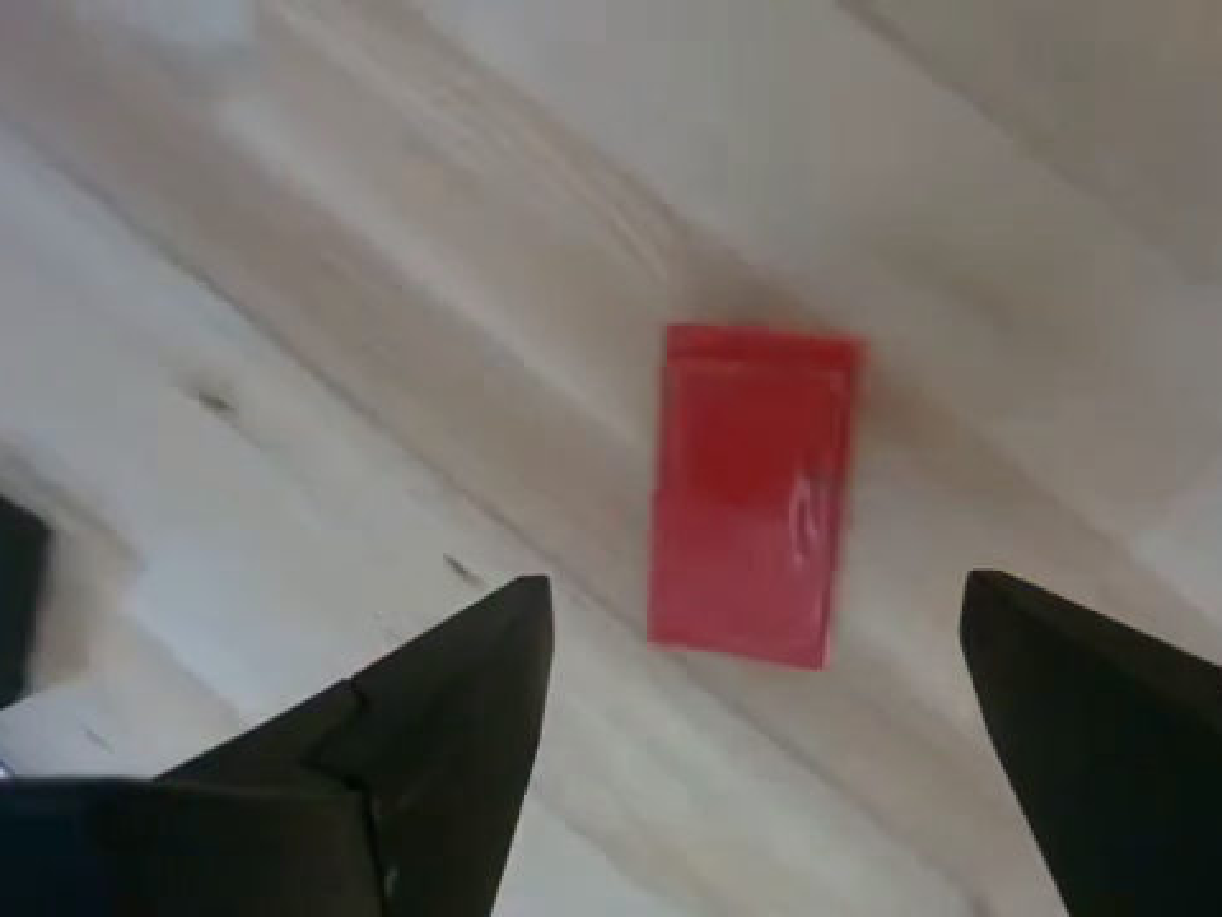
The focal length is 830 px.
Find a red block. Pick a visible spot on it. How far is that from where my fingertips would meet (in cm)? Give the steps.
Where the fingertips would meet: at (769, 611), depth: about 11.0 cm
Red block: at (757, 383), depth: about 14.3 cm
Forward = object depth - fingertip depth = 14.3 - 11.0 = 3.3 cm
Right of the fingertips: about 0.1 cm
Down from the fingertips: about -3.4 cm
Total distance = sqrt(forward^2 + right^2 + down^2) = sqrt(3.3^2 + 0.1^2 + (-3.4)^2) = 4.7 cm
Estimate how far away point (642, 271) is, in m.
0.161
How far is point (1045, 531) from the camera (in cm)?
15.2
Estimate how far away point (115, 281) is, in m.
0.198
